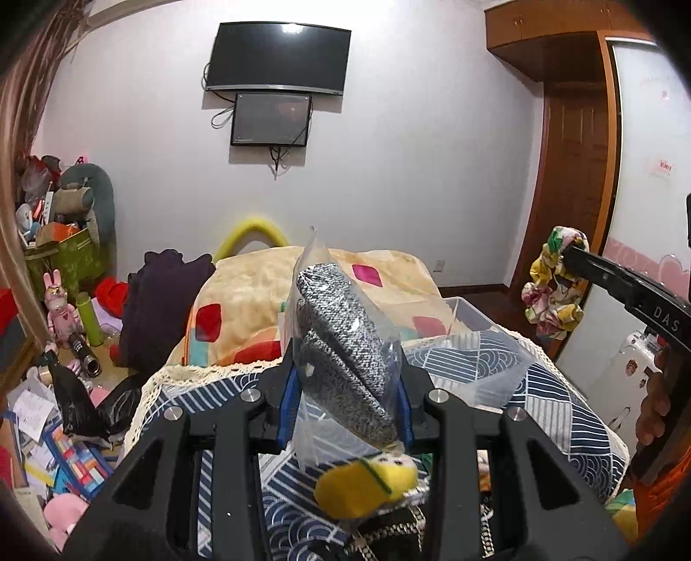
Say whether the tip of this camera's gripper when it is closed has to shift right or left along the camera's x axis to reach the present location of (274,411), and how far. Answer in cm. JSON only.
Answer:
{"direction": "left", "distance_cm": 2.2}

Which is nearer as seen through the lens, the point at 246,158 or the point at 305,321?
the point at 305,321

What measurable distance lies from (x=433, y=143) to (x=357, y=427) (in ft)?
5.756

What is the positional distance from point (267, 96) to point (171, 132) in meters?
0.555

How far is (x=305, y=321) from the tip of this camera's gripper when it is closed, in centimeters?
4.2

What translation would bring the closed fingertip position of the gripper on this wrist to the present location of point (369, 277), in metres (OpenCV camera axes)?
(0.068, -0.039, 0.644)

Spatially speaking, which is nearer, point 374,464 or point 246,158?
point 374,464

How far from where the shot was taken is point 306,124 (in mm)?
1175

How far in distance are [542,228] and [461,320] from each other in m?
2.093

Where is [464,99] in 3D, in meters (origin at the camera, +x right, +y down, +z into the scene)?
(0.815, -1.232, 1.380)

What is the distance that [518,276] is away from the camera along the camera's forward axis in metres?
2.047

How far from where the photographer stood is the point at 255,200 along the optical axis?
134.7 centimetres

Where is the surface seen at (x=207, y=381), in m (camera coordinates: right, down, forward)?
(-0.166, 0.123, 0.270)

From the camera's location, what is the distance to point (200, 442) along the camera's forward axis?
0.200 feet

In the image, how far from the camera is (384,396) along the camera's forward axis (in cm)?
8.5

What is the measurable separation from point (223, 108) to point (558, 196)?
94.69 inches

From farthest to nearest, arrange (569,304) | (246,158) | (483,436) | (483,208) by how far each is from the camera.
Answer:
(483,208) → (246,158) → (569,304) → (483,436)

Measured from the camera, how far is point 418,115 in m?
1.370

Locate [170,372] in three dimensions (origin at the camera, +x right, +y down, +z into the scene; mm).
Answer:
(-223, 120, 270)

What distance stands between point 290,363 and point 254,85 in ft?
4.661

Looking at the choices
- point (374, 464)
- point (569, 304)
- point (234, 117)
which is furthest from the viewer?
point (234, 117)

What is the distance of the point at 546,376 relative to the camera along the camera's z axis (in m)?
0.270

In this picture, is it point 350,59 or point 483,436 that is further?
point 350,59

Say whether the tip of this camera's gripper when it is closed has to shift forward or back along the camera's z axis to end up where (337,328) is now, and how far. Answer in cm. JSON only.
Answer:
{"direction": "back", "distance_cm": 3.8}

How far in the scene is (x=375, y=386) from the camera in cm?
8.6

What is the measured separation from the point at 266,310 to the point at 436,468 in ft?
1.744

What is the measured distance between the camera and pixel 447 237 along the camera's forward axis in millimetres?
1818
